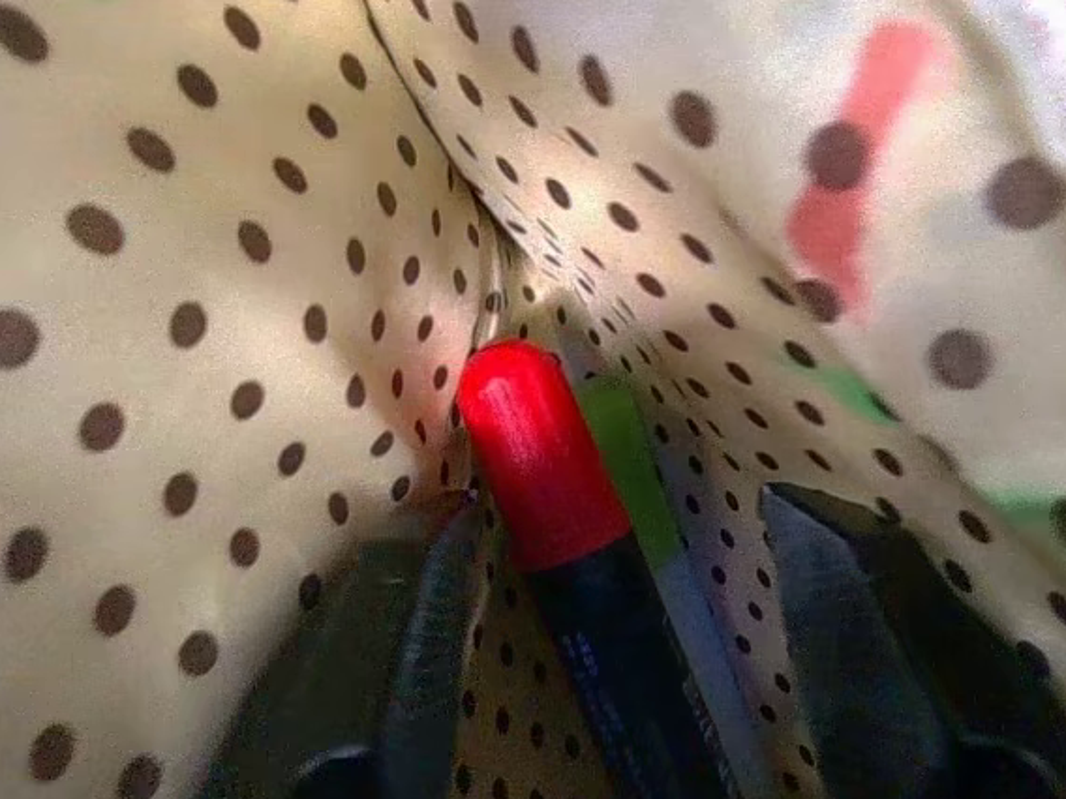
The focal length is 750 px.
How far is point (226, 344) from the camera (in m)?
0.076
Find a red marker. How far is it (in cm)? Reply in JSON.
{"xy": [533, 451], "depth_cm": 11.5}
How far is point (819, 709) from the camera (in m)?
0.087
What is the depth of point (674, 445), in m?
0.137
